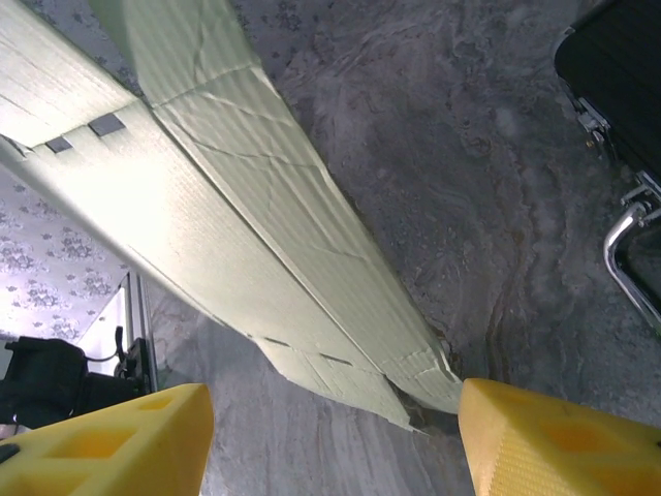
Pixel (316, 96) is at a depth of 20.7 inches.
Pixel (314, 122) is at a depth of 19.7 inches.
Between pixel (252, 255) and pixel (500, 365), the distance is 6.8 inches.
Seen from the camera, pixel (496, 465) lies at a depth of 3.0 inches.
